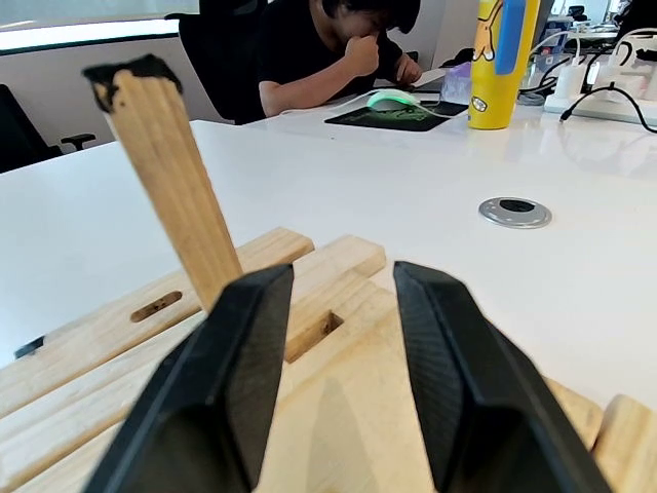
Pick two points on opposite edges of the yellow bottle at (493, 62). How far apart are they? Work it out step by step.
Real size ≈ 7.6 cm
Opposite edges: (474, 60), (526, 67)
Size in pixels = sqrt((526 - 474)^2 + (67 - 60)^2) = 52 px
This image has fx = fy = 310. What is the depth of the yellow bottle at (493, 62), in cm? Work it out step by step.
Distance from the camera = focal length * real size / size in pixels = 310 * 7.6 / 52 = 45.3 cm
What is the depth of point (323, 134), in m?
0.59
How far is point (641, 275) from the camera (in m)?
0.20
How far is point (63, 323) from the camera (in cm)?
21.0
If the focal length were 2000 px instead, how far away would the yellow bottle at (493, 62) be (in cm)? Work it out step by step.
Distance from the camera = focal length * real size / size in pixels = 2000 * 7.6 / 52 = 292.3 cm
